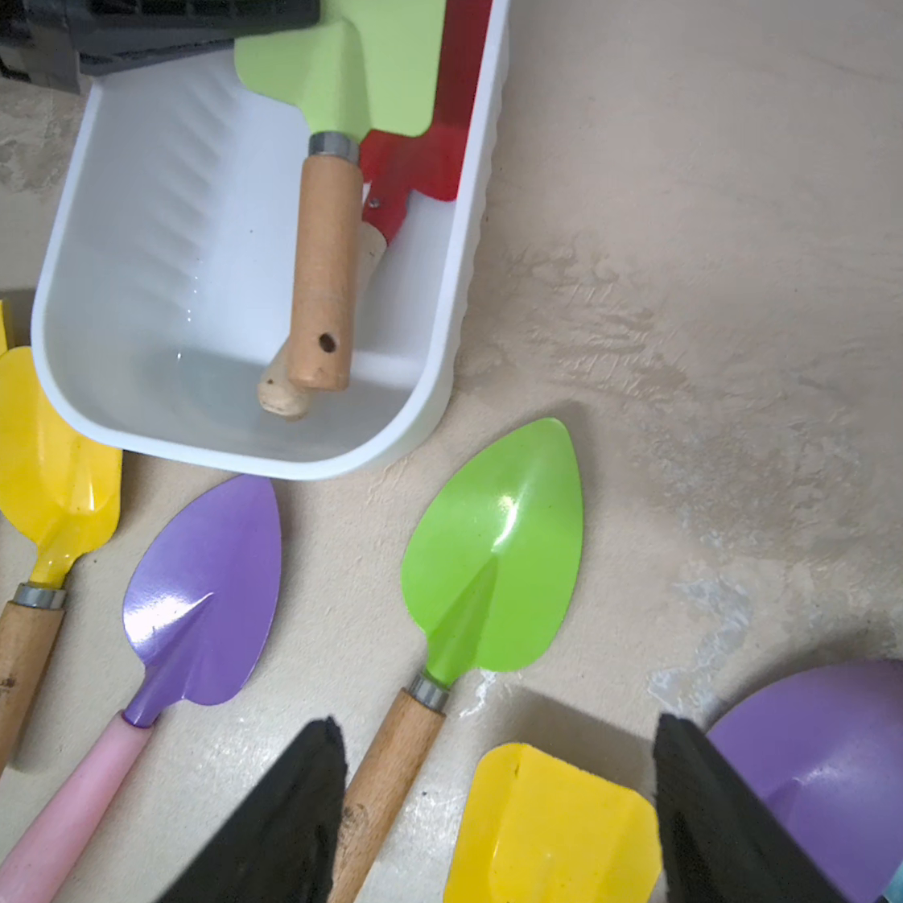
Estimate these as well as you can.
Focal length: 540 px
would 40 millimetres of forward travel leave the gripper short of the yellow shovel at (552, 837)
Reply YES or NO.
YES

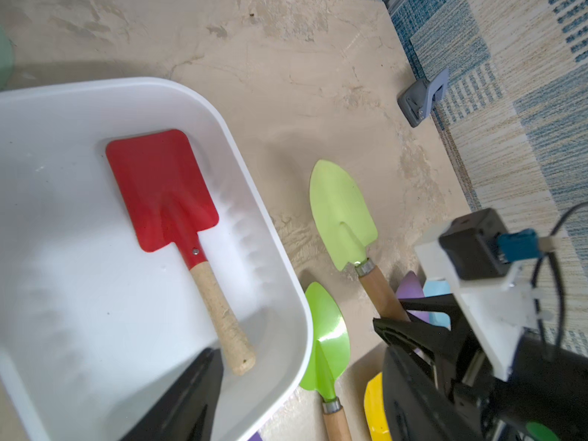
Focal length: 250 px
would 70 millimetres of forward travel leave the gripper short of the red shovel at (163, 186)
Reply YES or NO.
YES

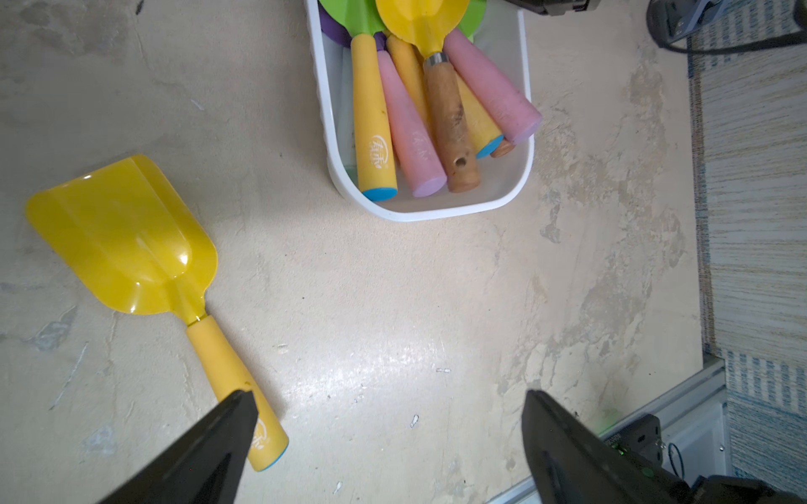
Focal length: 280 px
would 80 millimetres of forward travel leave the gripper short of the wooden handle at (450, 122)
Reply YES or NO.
YES

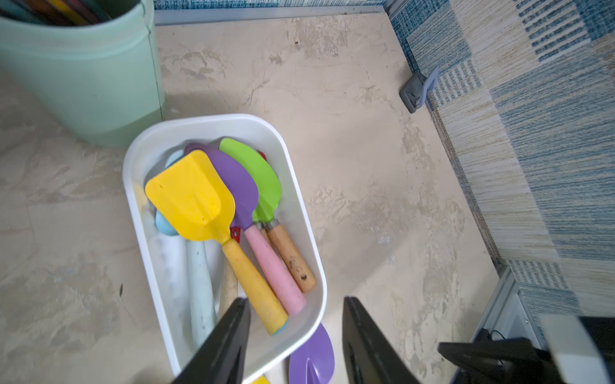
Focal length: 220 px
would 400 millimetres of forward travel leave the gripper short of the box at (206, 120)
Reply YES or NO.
NO

